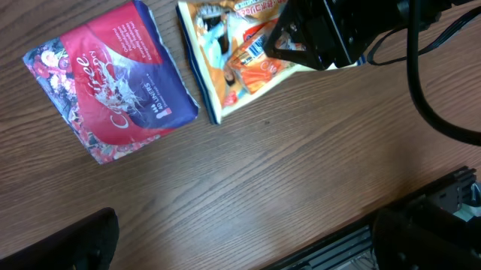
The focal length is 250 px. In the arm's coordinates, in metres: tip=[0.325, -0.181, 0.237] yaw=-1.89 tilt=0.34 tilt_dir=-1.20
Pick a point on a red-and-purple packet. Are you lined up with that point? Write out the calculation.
Red-and-purple packet: at (104, 70)
Where the gripper would land: (191, 118)
Gap right in the picture ≈ -0.086 m
Gap up in the picture ≈ 0.059 m
Picture right, in the arm's axes = (cos(yaw), sin(yaw)) = (cos(-1.89), sin(-1.89)) = (-0.314, -0.949)
Picture up, in the arm's axes = (-sin(yaw), cos(yaw)) = (0.949, -0.314)
Move = gap right × picture right + gap up × picture up = -0.086 × (-0.314, -0.949) + 0.059 × (0.949, -0.314) = (0.083, 0.063) m
Goal = tip + move = (0.325, -0.181) + (0.083, 0.063) = (0.408, -0.118) m
Length of the move = √(0.083² + 0.063²) = 0.104 m
Lined up (within 0.02 m)? 0.104 ≥ 0.02, so no
